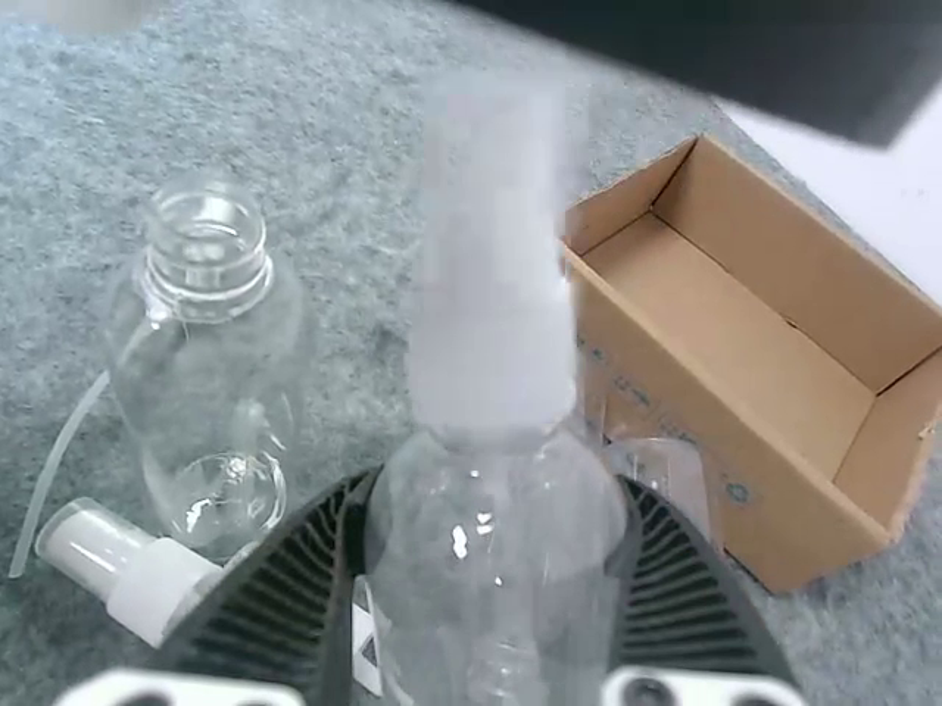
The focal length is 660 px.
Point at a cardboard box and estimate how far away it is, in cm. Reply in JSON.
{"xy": [752, 353], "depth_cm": 30.4}
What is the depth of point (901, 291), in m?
0.287
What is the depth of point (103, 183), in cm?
24.2
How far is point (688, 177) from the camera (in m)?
0.325
